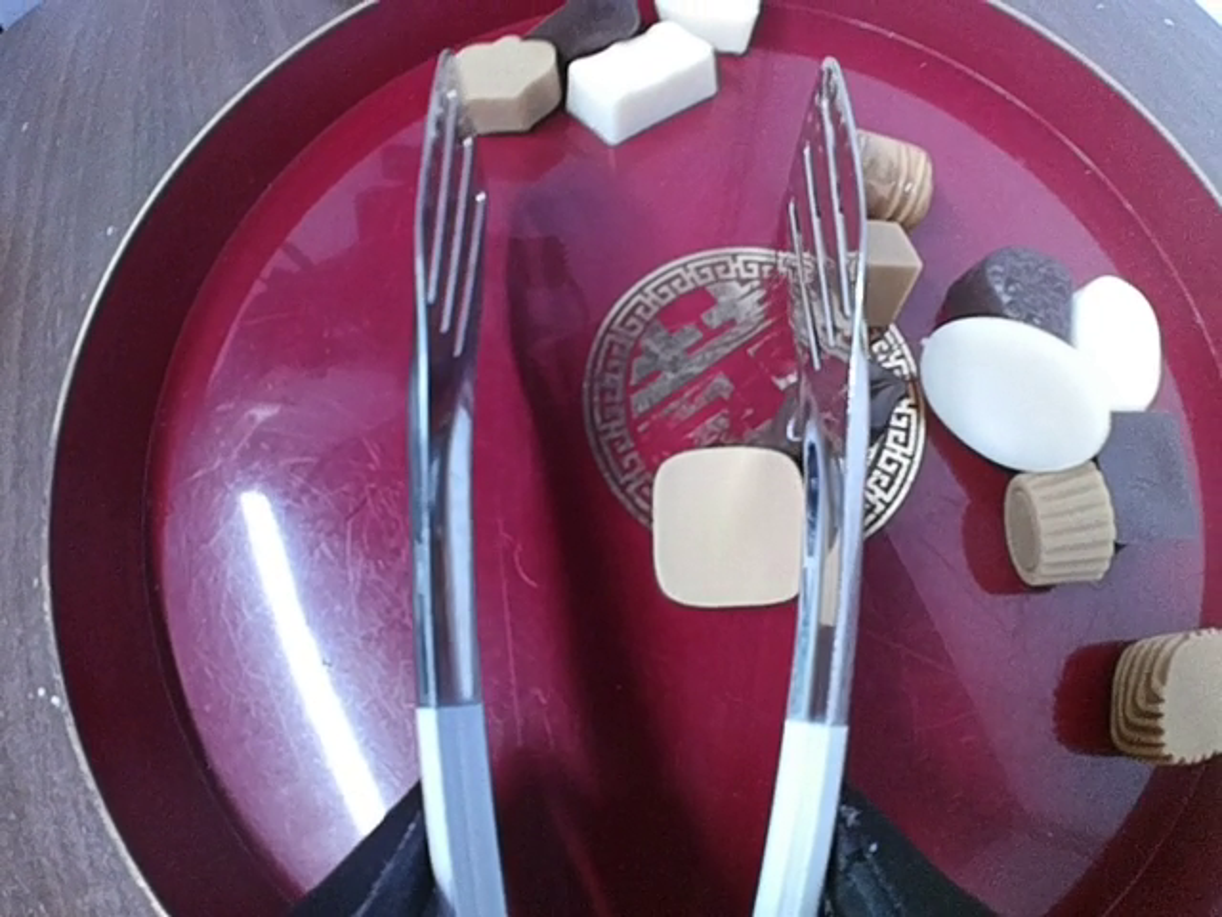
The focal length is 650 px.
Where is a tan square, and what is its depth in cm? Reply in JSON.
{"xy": [728, 501], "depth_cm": 10.8}
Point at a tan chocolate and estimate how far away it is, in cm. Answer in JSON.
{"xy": [510, 75], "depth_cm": 13.6}
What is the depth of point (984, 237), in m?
0.139
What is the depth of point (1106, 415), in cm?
9.5
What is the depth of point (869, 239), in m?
0.114
